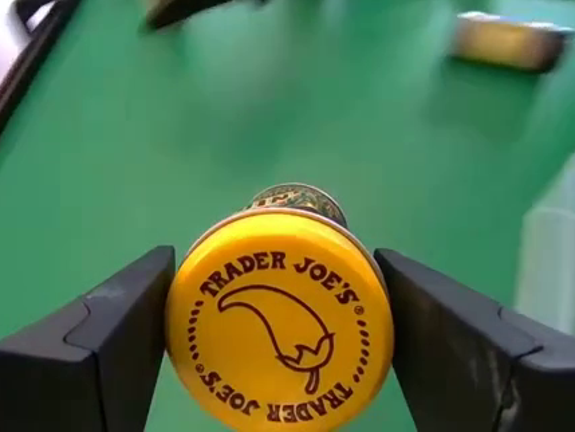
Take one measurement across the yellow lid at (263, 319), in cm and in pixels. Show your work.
Physical span ≈ 4.6 cm
Edge pixels: (166, 319), (390, 319)
Span in the image = 390 − 166 = 224 px
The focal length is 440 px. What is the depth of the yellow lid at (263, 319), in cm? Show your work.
Distance = focal length × physical span ÷ span in the image = 440 × 4.6 ÷ 224 = 9.0 cm
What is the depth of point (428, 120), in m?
0.436
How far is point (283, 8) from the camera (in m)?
0.526
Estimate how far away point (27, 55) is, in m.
0.503
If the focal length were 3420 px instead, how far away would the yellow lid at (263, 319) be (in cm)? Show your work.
Distance = focal length × physical span ÷ span in the image = 3420 × 4.6 ÷ 224 = 70.2 cm
